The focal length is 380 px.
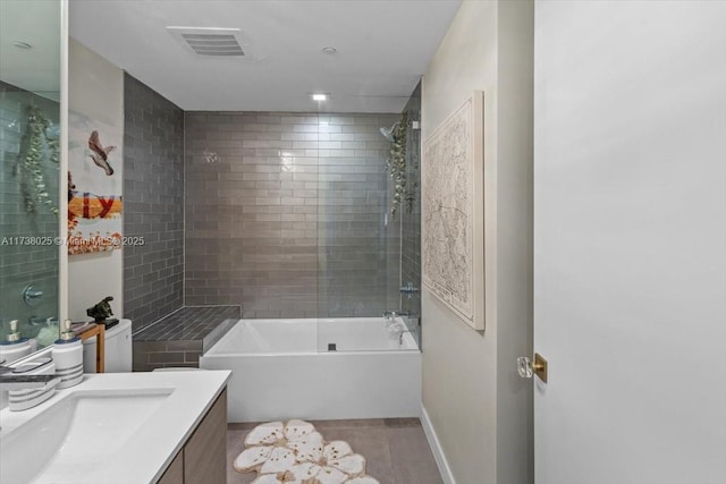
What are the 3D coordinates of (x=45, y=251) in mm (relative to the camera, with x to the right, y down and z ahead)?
(-1192, 34, 1436)

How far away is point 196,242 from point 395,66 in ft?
7.98

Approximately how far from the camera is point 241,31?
6.78ft

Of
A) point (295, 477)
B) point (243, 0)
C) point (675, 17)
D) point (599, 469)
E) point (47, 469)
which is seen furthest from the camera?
point (295, 477)

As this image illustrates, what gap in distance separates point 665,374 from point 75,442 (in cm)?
155

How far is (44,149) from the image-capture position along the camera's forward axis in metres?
1.41

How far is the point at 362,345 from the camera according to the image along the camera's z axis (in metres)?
2.99

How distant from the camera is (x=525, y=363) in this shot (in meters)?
1.22

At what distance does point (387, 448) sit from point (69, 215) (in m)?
2.39

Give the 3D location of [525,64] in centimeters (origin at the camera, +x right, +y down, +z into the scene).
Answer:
(59, -65, 139)

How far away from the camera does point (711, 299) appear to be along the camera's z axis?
588 millimetres

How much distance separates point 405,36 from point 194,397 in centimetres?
204

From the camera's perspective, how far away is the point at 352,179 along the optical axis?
3176 millimetres

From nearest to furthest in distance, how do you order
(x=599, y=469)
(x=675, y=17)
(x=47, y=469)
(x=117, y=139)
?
(x=675, y=17) → (x=599, y=469) → (x=47, y=469) → (x=117, y=139)

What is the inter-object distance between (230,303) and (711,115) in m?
3.67

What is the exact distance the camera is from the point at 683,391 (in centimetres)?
64

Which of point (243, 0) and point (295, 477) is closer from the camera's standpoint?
point (243, 0)

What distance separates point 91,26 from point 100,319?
1.58 metres

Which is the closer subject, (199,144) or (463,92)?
(463,92)

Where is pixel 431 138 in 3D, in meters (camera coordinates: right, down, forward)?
(0.41, -0.62, 2.29)

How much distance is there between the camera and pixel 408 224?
9.90 feet

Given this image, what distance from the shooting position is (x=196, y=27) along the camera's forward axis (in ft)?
6.64
